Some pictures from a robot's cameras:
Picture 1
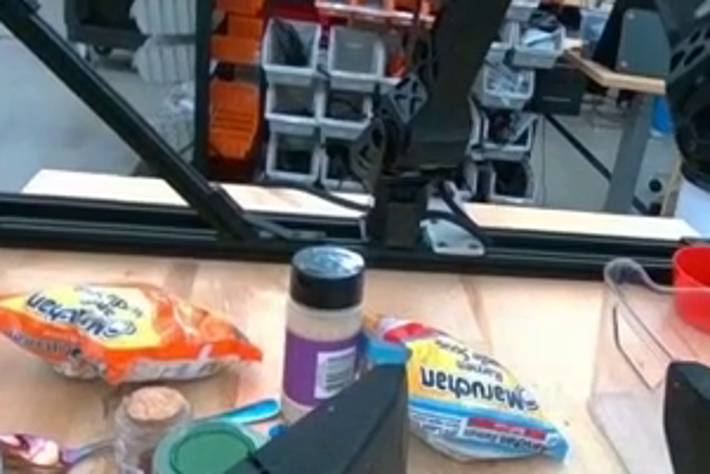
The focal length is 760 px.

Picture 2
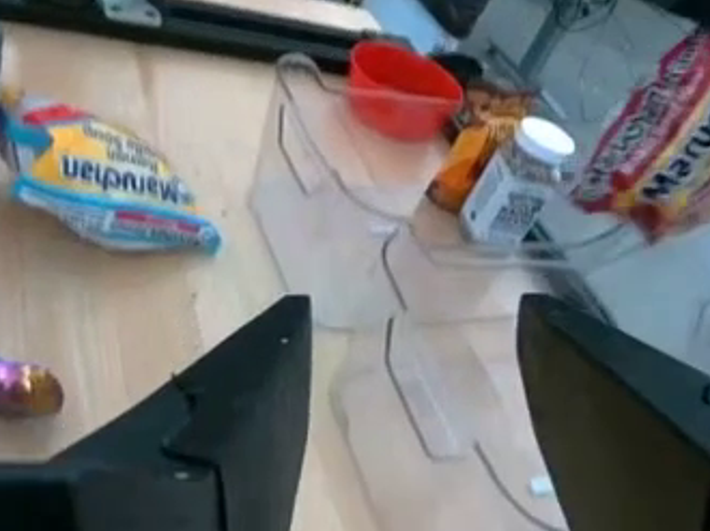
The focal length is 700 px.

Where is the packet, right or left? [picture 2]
left
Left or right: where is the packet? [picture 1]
right
